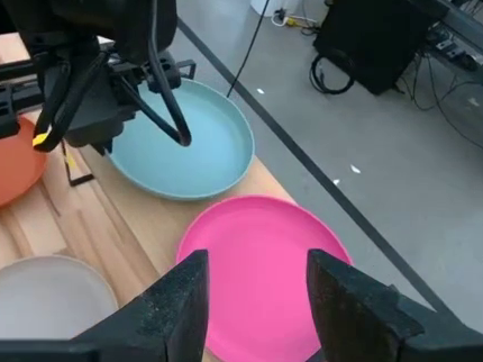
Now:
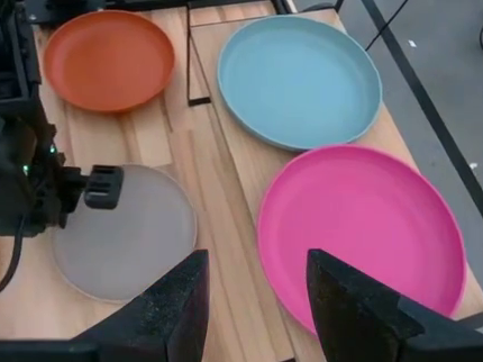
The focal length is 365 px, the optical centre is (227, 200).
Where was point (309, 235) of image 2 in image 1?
[219, 280]
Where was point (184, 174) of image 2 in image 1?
[83, 255]
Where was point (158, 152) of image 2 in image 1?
[50, 238]
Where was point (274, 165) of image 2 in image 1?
[171, 225]
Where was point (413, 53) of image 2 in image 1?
[264, 99]
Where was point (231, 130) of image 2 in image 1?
[123, 202]
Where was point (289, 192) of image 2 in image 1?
[191, 246]
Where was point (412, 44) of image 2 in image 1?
[261, 91]
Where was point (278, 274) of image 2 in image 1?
hidden
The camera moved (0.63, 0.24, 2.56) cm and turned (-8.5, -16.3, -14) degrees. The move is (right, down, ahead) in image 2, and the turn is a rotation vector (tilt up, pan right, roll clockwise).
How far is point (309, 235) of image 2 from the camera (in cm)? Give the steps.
Same point in image 1: (219, 280)
Lens distortion: small
With the camera's turn undone = (219, 280) rotated by (8.5, 16.3, 14) degrees = (310, 235)
Shift in x = 310 - 309 = 1 px, too small to triangulate
Depth by eye ~ 35.6 cm
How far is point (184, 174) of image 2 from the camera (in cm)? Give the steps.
Same point in image 1: (83, 255)
Lens distortion: small
With the camera's turn undone = (83, 255) rotated by (8.5, 16.3, 14) degrees = (191, 177)
Shift in x = 191 - 184 = 7 px, too small to triangulate
Depth by eye ~ 53.3 cm
